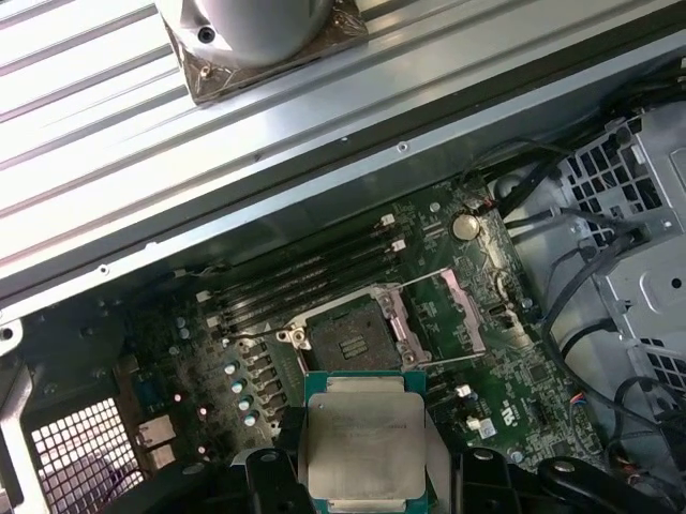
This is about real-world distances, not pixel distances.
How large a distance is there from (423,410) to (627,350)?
0.867 feet

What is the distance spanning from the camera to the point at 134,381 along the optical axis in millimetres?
312

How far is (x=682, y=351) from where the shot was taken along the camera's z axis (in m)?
0.285

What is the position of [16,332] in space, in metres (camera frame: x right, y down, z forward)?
(-0.140, 0.031, 0.182)

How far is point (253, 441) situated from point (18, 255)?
24.8cm

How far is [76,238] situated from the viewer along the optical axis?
350 millimetres

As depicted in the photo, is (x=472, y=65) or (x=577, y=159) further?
(x=472, y=65)

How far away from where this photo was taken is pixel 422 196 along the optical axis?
330mm

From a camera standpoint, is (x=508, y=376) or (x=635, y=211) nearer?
(x=635, y=211)

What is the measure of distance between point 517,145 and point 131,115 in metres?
0.318

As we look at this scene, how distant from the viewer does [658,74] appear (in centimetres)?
24.6

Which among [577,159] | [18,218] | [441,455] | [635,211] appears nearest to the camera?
[441,455]

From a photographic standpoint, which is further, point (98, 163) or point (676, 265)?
point (98, 163)

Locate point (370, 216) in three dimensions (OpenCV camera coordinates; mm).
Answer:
(23, -34, 326)

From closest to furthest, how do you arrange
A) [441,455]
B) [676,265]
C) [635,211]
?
1. [441,455]
2. [676,265]
3. [635,211]

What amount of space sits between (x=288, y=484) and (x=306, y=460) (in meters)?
0.055

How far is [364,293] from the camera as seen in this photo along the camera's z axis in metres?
0.324

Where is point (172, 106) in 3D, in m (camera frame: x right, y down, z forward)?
(-0.145, -0.134, 0.365)

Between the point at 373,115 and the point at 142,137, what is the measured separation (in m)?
0.198

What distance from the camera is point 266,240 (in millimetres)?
299

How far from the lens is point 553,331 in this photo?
0.333 metres

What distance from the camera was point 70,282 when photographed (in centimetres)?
18.0

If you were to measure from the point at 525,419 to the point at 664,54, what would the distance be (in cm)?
24.7
